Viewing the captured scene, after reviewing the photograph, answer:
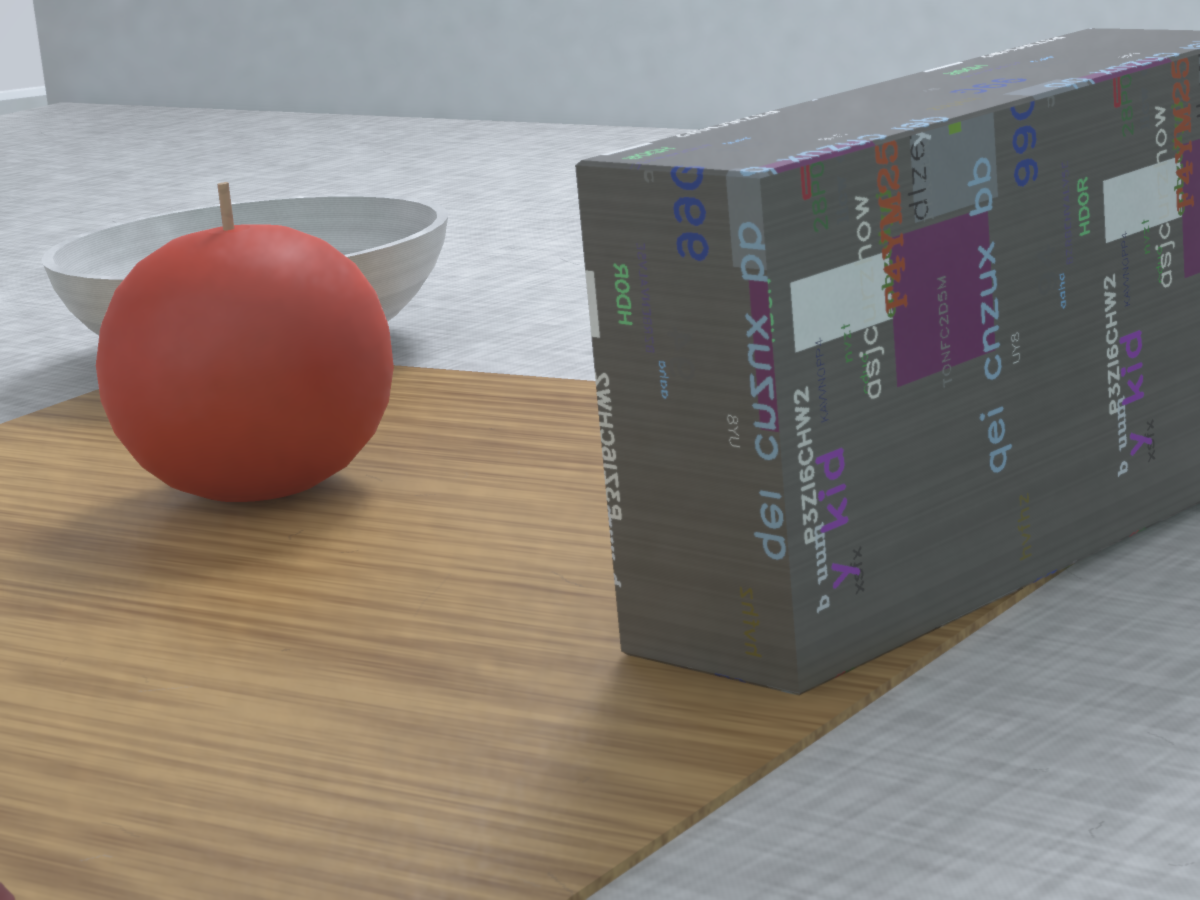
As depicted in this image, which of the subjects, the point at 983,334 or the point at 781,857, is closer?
the point at 781,857

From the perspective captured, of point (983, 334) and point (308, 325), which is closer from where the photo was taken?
point (983, 334)

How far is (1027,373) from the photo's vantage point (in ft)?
1.67

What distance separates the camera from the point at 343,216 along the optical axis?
31.65 inches

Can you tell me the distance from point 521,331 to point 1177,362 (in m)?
0.26

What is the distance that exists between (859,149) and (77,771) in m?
0.17

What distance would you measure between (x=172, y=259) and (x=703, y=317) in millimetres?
175

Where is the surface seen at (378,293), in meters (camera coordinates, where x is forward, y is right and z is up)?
(0.729, -0.058, 0.041)

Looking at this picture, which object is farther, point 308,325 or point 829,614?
point 308,325

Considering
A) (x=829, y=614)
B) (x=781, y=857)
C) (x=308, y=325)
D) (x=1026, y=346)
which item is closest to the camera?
(x=781, y=857)

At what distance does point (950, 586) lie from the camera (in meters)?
0.50

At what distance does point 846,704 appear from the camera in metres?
0.47

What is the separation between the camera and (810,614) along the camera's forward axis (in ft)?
1.55

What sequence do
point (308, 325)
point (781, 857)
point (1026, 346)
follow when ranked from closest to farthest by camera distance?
point (781, 857) < point (1026, 346) < point (308, 325)

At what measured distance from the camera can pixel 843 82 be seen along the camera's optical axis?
103.2 cm

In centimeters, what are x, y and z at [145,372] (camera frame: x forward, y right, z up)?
(59.3, -9.6, 1.6)

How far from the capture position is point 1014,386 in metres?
0.51

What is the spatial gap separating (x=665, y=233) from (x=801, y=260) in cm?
2.4

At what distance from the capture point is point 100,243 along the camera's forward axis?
30.91 inches

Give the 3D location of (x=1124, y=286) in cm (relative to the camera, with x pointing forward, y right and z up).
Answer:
(52.7, 9.9, 3.1)

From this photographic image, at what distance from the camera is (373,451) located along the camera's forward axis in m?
0.65

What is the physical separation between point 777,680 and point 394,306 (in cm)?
29.1

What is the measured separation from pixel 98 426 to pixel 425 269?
0.10 m
